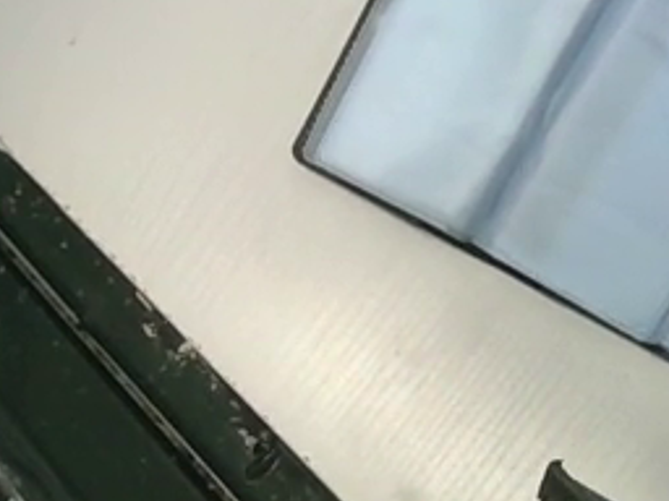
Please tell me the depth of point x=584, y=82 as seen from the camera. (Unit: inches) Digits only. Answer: 11.9
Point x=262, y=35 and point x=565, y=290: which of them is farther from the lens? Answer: point x=262, y=35
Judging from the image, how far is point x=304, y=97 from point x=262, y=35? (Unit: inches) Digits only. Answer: 1.3
